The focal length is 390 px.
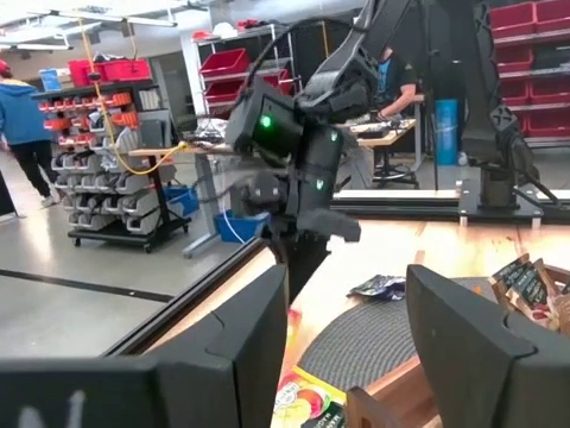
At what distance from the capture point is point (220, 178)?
10.616ft

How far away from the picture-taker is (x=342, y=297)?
1.535 ft

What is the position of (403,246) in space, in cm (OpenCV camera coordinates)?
(18.1, 5.0, 57.5)

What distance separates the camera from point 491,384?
62 millimetres

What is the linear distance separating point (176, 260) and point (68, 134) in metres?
1.328

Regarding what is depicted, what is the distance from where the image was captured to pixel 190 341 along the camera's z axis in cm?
6.5

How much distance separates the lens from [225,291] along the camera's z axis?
530mm

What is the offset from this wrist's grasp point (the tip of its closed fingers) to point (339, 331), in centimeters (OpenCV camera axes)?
(3.9, 10.4, 29.6)

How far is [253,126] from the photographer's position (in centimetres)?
39.0

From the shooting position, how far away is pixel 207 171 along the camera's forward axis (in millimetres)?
2963

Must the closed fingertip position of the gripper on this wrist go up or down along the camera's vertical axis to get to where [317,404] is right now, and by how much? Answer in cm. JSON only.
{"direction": "down", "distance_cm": 13.5}

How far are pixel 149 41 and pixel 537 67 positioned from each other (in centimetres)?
451.2

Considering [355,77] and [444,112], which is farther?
[444,112]

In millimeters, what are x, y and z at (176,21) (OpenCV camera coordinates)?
(-1411, -2509, 5138)

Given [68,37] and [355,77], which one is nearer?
[355,77]

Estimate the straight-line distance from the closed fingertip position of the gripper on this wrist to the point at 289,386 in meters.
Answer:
0.256

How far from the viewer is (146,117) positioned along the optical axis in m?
2.657

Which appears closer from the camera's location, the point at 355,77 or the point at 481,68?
the point at 355,77

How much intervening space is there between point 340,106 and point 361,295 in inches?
8.81

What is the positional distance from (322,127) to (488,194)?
1.148 feet

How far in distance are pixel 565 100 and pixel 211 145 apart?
10.619ft

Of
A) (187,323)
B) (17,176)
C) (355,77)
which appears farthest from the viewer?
(17,176)

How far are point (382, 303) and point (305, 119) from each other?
0.745 ft

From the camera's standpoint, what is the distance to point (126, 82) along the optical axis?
2.653 m

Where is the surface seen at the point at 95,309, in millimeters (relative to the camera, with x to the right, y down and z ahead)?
(-1078, 547, 2269)

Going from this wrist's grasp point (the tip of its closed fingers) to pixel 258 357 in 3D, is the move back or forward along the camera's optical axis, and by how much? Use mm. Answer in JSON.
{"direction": "back", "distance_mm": 36}

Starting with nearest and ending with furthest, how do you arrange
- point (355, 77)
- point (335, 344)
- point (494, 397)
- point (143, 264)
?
point (494, 397), point (335, 344), point (355, 77), point (143, 264)
